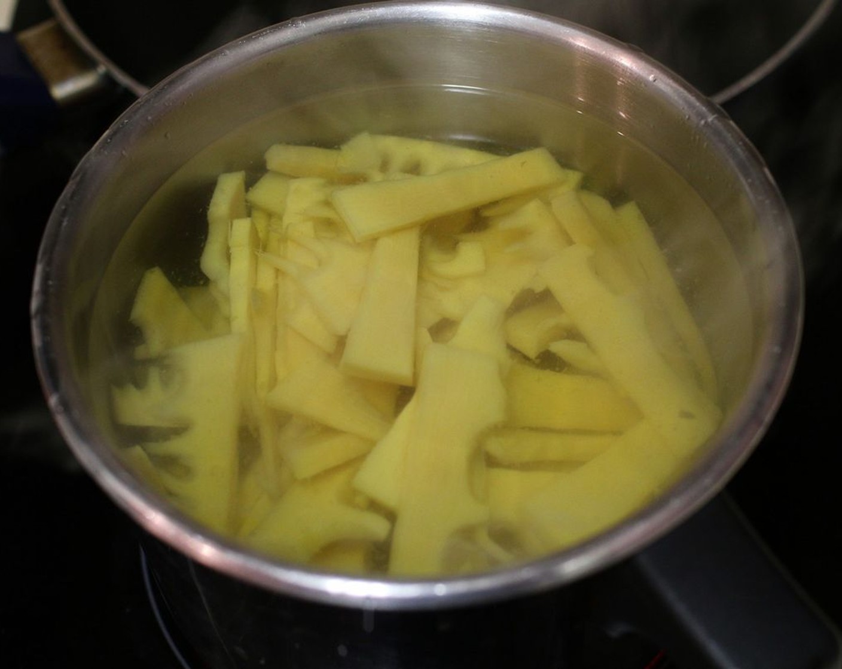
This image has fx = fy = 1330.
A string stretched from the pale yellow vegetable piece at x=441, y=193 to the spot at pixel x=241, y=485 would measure 8.5 centimetres.
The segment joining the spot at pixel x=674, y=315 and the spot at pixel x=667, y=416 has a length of 3.7 centimetres.
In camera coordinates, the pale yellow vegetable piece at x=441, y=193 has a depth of 31.6 centimetres.
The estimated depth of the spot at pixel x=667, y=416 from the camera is 28.7 centimetres.
